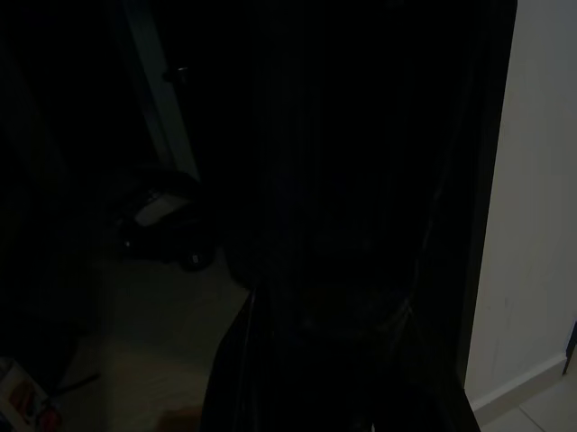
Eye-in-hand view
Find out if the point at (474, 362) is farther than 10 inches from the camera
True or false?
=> True.
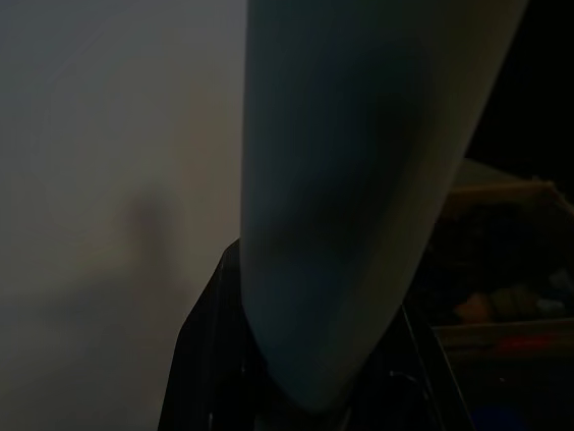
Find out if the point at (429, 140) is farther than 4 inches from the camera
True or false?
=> False.
